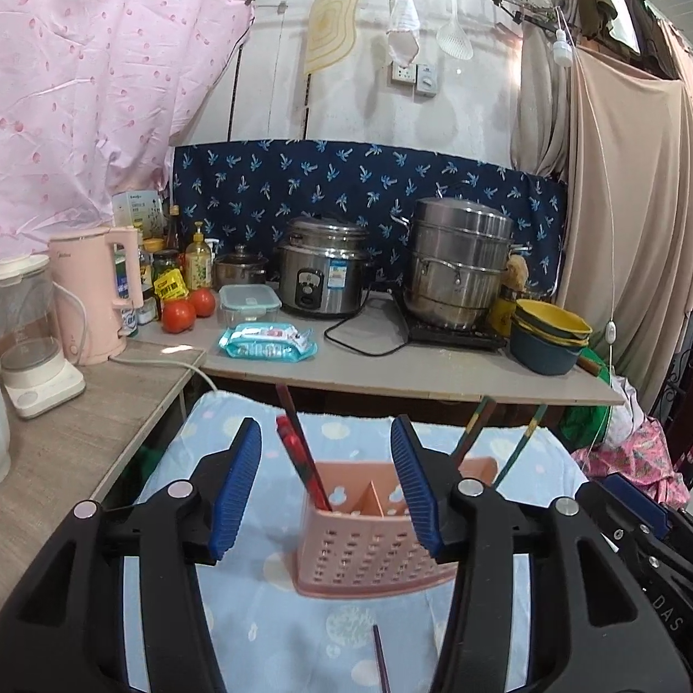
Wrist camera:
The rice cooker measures 23.4 cm across.
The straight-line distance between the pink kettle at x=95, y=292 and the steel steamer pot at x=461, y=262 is 78.5 cm.
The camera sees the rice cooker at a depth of 86.4 cm.
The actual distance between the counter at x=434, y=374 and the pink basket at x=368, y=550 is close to 51.6 cm.
